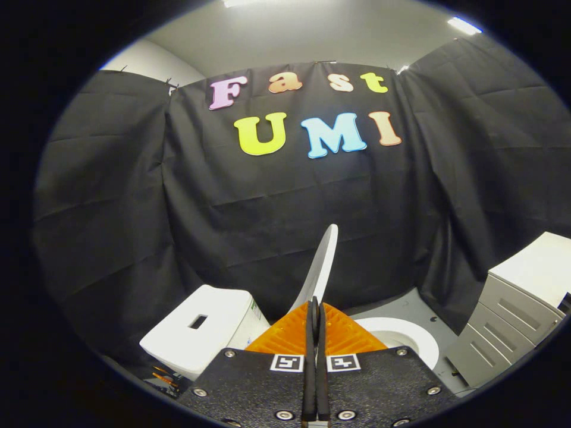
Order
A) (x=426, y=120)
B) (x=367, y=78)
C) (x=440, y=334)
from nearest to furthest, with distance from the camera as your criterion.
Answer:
(x=440, y=334) → (x=426, y=120) → (x=367, y=78)

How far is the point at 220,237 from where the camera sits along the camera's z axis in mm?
1117

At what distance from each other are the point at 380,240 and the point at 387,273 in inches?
11.45

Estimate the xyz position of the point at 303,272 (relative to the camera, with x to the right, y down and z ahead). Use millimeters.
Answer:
(99, 410, 1141)

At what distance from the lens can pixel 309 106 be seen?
109.6 cm

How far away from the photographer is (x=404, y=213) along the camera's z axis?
111.3cm

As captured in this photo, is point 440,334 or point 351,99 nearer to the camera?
point 440,334

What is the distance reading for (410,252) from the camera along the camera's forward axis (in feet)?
3.732

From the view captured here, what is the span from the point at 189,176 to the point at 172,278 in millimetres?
680

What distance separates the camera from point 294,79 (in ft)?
3.612

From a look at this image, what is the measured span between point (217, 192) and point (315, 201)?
0.577 metres

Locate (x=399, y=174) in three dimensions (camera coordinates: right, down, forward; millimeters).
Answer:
(729, -308, 1086)

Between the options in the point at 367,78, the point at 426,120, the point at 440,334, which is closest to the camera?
the point at 440,334

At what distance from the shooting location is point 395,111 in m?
1.047

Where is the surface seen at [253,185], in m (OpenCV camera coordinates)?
(-0.188, -0.187, 1.112)

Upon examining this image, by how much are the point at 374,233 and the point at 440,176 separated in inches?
23.83

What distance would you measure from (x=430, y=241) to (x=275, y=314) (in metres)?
1.230

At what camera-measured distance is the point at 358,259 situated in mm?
1133

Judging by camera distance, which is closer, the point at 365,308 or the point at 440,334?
the point at 440,334

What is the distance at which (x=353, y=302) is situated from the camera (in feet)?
3.773

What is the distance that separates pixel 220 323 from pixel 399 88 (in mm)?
1848

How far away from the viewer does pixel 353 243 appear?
112.8cm
